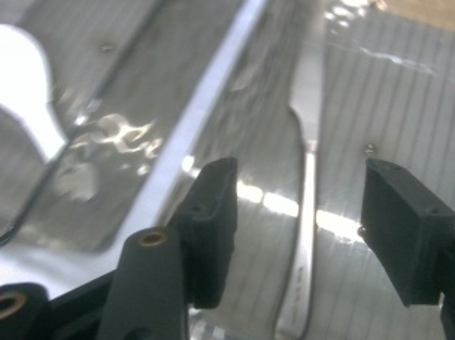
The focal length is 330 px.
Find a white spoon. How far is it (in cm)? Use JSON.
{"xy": [5, 66], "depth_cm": 20.8}
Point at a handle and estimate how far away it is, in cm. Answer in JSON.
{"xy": [291, 321], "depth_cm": 17.6}
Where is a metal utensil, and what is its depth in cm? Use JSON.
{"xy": [305, 103], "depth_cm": 21.8}
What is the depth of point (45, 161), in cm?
20.7
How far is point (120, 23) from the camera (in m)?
0.240
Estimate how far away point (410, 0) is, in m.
0.240
